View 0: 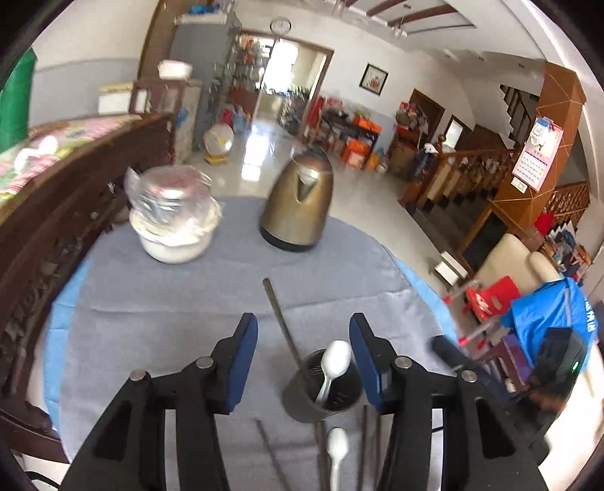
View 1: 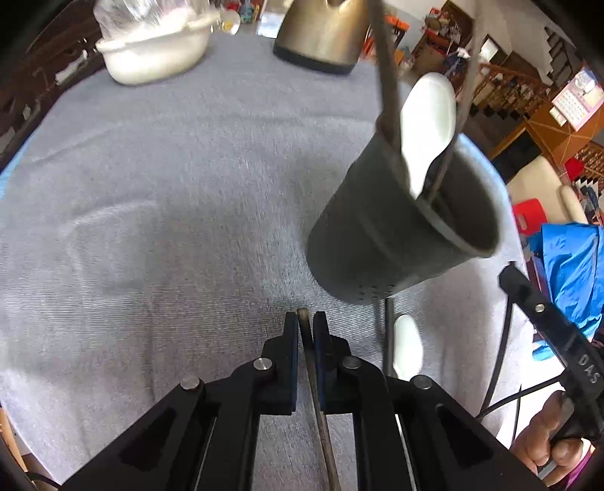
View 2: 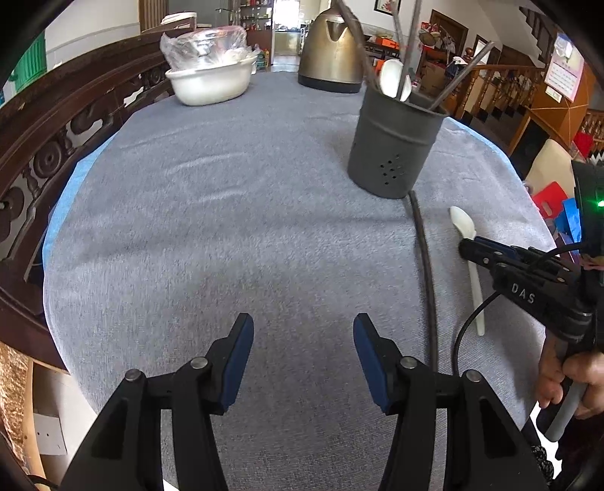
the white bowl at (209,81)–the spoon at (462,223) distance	43.8 centimeters
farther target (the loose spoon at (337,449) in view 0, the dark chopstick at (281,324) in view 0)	The dark chopstick
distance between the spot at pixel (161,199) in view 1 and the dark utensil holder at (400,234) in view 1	14.7 centimeters
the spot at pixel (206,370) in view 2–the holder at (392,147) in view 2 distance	19.9 centimeters
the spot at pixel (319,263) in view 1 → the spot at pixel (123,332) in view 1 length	12.5 centimeters
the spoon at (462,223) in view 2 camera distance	20.8 centimeters
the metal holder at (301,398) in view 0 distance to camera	23.0 centimeters
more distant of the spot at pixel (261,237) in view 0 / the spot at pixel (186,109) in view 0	The spot at pixel (186,109) in view 0
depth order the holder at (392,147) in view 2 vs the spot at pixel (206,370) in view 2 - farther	The holder at (392,147) in view 2
